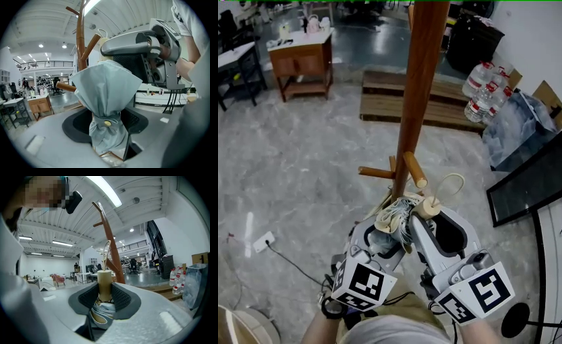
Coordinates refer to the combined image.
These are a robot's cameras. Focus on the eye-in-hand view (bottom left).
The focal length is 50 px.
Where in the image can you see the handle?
(105, 284)

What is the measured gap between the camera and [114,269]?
148mm

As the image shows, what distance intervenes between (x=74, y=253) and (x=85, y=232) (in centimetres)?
354.6

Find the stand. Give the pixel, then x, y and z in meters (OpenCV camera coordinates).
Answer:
(114,249), at (0.035, -0.037, 0.185)

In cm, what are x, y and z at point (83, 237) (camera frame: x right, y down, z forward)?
(-114.8, -113.7, 239.1)

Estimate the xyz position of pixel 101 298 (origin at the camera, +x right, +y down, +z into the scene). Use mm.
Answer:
(-7, 89, 94)

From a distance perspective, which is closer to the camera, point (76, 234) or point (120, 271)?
point (120, 271)

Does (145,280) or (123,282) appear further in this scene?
(145,280)

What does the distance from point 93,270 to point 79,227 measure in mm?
2692

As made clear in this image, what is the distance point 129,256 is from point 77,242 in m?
6.330

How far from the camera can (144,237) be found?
4.950 meters

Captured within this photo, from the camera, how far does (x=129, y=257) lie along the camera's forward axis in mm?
6464

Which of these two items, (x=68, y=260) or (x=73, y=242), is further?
(x=68, y=260)

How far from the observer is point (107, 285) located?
0.094 metres

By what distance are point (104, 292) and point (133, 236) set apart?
742.1 centimetres

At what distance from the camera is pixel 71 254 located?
4640mm

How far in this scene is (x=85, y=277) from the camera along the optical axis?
349.2cm

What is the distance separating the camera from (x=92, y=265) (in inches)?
141.00

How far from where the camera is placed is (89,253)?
4.738 meters
